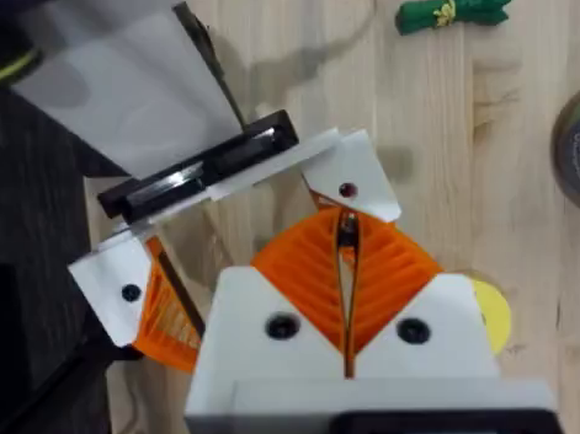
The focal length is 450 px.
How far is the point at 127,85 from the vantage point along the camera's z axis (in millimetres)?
169

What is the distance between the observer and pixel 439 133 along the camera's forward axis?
41.5cm

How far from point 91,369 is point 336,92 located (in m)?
0.312

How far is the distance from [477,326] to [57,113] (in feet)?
0.519

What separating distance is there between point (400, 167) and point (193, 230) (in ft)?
0.666

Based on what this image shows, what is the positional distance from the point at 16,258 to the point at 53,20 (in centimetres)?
134.9

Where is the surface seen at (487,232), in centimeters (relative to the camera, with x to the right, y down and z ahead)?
(19.4, 1.6, 42.8)

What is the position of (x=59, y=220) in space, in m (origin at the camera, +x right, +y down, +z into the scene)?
(-0.614, 0.009, 1.275)

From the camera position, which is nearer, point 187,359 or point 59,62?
point 59,62

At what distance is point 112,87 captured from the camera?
16.7cm

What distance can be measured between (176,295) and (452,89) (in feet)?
1.012

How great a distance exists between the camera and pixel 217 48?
40.7 cm

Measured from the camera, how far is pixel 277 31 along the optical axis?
0.404 meters

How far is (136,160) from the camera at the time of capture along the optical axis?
20.7cm

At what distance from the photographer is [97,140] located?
186mm

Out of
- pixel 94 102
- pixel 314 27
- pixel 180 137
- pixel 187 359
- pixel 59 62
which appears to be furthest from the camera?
pixel 314 27

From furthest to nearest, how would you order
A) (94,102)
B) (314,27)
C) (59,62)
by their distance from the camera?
(314,27) > (94,102) > (59,62)

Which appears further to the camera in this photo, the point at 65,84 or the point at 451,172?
the point at 451,172

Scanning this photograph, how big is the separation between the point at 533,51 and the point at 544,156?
0.332 feet

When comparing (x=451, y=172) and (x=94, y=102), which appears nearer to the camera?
(x=94, y=102)

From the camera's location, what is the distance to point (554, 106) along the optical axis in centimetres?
41.0

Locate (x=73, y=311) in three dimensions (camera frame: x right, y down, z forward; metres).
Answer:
(-0.597, 0.263, 1.316)

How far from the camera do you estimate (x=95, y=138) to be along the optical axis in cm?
18.4
